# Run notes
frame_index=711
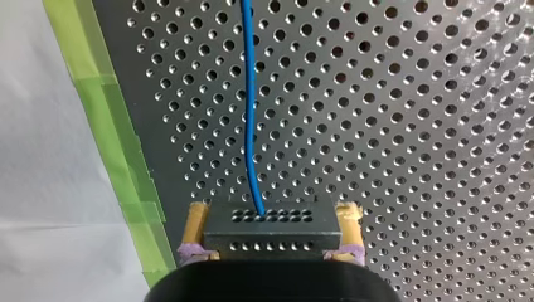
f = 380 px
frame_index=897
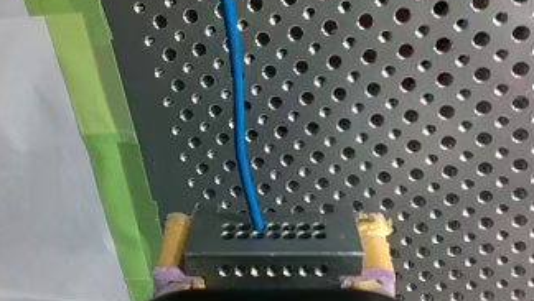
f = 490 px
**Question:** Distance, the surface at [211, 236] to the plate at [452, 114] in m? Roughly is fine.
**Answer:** 0.22

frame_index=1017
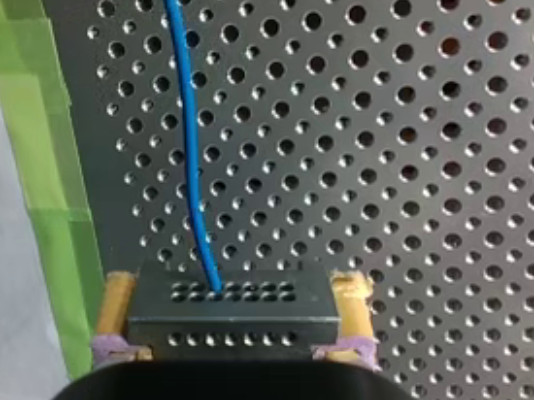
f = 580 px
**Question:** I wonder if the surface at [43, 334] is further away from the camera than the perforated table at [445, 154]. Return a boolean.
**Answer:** True

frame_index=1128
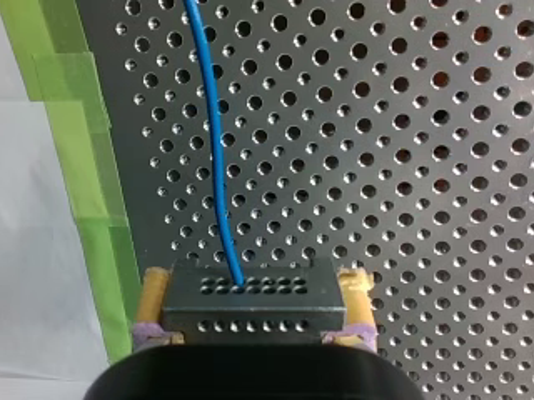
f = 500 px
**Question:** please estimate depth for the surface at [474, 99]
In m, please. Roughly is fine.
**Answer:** 0.27

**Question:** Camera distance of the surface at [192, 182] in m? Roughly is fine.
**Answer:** 0.32

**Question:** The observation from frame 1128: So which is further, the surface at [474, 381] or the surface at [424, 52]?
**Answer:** surface at [474, 381]

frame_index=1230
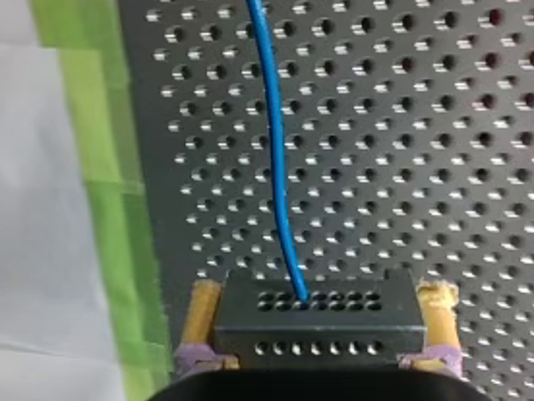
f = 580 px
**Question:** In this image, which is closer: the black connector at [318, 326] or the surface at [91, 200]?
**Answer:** black connector at [318, 326]

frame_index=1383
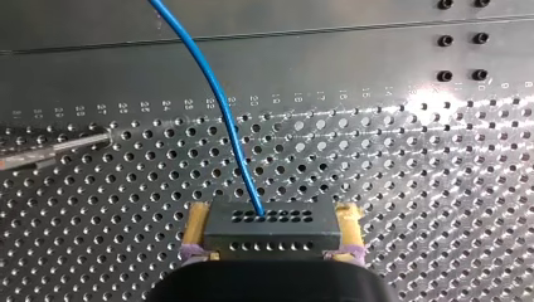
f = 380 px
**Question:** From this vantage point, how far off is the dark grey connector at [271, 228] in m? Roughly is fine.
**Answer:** 0.12

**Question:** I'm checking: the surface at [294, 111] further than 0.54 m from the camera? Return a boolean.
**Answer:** False

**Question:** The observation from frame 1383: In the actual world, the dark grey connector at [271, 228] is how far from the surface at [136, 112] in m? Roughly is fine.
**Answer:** 0.27

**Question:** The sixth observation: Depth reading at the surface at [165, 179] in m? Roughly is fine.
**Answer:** 0.36

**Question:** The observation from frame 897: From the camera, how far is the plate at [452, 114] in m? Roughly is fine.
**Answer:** 0.30

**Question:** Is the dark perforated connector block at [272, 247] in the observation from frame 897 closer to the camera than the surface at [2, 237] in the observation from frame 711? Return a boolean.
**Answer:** True

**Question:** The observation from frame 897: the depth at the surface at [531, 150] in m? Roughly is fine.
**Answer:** 0.30

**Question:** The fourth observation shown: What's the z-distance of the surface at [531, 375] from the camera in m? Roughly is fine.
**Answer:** 0.33

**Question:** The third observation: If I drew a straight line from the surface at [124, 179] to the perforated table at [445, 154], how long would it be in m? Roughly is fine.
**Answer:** 0.17

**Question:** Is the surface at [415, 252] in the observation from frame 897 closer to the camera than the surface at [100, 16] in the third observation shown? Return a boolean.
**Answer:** False

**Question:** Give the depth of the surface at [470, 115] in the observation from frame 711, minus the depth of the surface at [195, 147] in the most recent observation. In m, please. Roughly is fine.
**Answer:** -0.05

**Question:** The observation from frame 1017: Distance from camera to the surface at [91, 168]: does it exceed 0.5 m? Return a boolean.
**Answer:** False

